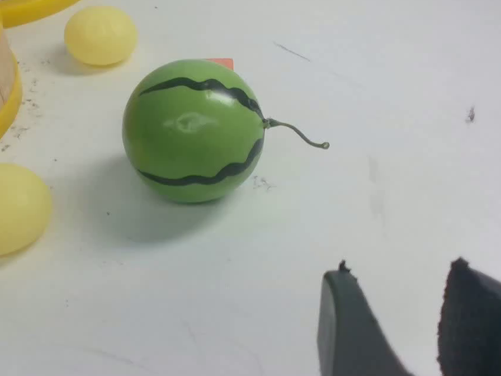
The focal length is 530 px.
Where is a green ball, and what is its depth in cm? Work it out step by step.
Position in the image: (195, 130)
Opposite edges: (186, 59), (242, 181)
Apparent size = √((242 − 186)² + (181 − 59)²) = 134 px
Actual size ≈ 6.8 cm
Distance from the camera = focal length × actual size / apparent size = 530 × 6.8 / 134 = 26.9 cm
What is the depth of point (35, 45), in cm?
44.2
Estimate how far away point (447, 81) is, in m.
0.379
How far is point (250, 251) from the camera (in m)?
0.273
